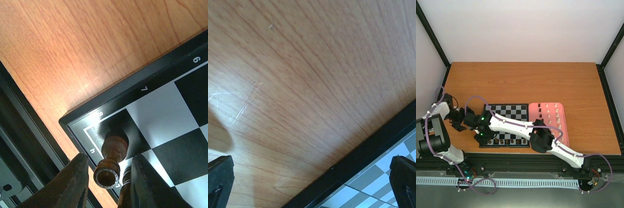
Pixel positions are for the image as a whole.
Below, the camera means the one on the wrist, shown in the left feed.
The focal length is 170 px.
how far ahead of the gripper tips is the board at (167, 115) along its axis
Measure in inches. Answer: ~0.7in
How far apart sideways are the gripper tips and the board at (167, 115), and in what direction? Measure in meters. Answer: right: 0.033m
